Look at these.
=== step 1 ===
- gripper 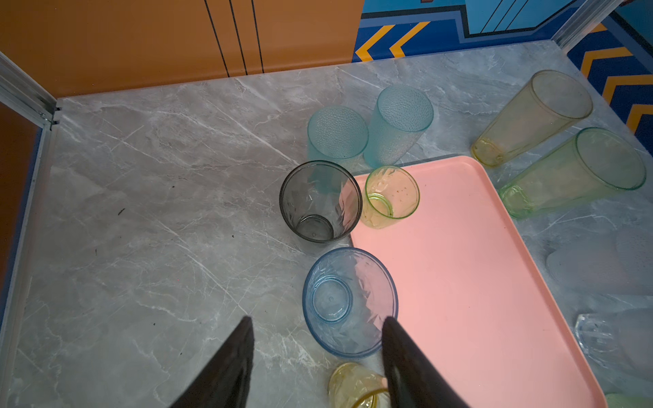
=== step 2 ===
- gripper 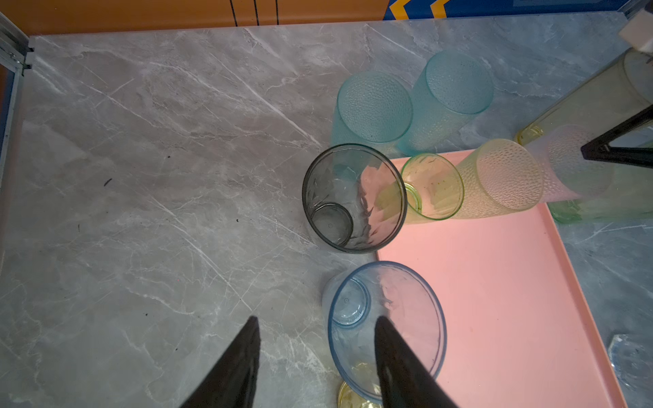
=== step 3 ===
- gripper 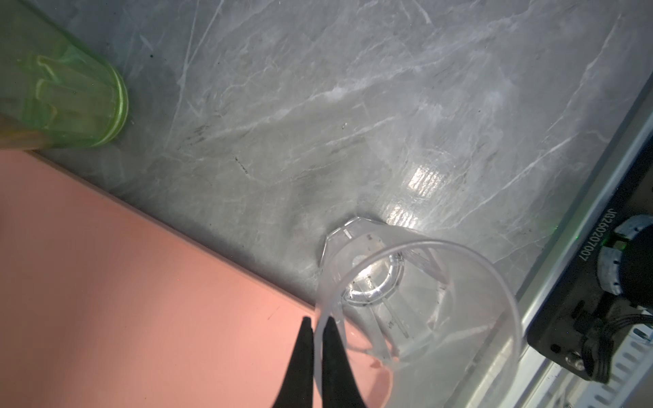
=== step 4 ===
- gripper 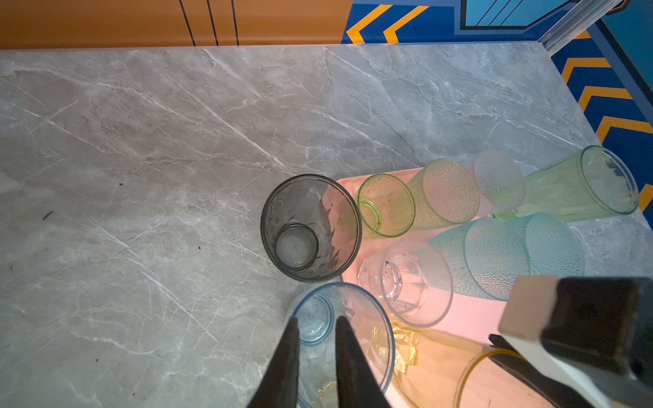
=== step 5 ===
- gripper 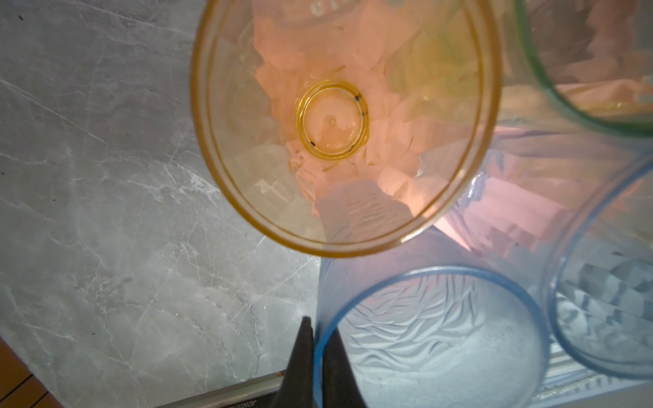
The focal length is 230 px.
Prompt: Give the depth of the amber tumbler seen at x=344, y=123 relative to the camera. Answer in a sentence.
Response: The amber tumbler seen at x=344, y=123 appears at a camera distance of 19.5 cm.

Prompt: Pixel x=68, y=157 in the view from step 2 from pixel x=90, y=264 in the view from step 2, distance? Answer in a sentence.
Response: distance from pixel x=68, y=157 in the view from step 2 to pixel x=90, y=264 in the view from step 2 is roughly 13.9 cm

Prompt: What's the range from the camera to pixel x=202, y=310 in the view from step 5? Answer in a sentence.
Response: The depth at pixel x=202, y=310 in the view from step 5 is 25.6 cm.

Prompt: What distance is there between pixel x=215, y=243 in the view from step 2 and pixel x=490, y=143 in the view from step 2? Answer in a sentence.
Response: The vector from pixel x=215, y=243 in the view from step 2 to pixel x=490, y=143 in the view from step 2 has a length of 33.7 cm.

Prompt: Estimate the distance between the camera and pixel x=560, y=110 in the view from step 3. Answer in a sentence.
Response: The depth at pixel x=560, y=110 in the view from step 3 is 18.1 cm.

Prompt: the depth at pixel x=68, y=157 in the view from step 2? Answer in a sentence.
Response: By my estimate, pixel x=68, y=157 in the view from step 2 is 28.6 cm from the camera.

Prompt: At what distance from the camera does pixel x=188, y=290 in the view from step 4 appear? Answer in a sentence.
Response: Looking through the camera, pixel x=188, y=290 in the view from step 4 is about 27.1 cm away.

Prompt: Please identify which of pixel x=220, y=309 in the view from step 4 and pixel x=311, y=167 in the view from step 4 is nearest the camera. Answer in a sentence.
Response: Of pixel x=220, y=309 in the view from step 4 and pixel x=311, y=167 in the view from step 4, the camera is closer to pixel x=220, y=309 in the view from step 4.

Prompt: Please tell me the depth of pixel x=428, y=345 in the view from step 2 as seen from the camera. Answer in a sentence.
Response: By my estimate, pixel x=428, y=345 in the view from step 2 is 16.3 cm from the camera.

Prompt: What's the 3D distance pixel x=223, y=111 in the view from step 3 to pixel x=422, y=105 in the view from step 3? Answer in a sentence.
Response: Measured in 3D, the distance from pixel x=223, y=111 in the view from step 3 to pixel x=422, y=105 in the view from step 3 is 14.3 cm.

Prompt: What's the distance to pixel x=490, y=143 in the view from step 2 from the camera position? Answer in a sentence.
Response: Looking through the camera, pixel x=490, y=143 in the view from step 2 is about 25.2 cm away.

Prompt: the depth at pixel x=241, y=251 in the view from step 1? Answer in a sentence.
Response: The photo places pixel x=241, y=251 in the view from step 1 at a depth of 33.5 cm.

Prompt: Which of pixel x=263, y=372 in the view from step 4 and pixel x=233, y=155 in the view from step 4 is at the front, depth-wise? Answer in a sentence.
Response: The nearer to the camera, of pixel x=263, y=372 in the view from step 4 and pixel x=233, y=155 in the view from step 4, is pixel x=263, y=372 in the view from step 4.

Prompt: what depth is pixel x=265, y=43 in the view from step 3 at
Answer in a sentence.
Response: The distance from the camera to pixel x=265, y=43 in the view from step 3 comes out to 15.3 cm.

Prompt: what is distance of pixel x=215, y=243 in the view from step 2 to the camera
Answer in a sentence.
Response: The camera sees pixel x=215, y=243 in the view from step 2 at a depth of 28.6 cm.

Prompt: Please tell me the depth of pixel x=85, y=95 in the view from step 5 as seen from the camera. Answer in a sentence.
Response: The camera is separated from pixel x=85, y=95 in the view from step 5 by 19.5 cm.

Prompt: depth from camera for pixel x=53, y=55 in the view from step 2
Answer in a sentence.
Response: Seen from the camera, pixel x=53, y=55 in the view from step 2 lies at a depth of 31.6 cm.

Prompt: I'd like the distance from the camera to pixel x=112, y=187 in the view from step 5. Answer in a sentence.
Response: In camera coordinates, pixel x=112, y=187 in the view from step 5 has a depth of 21.8 cm.

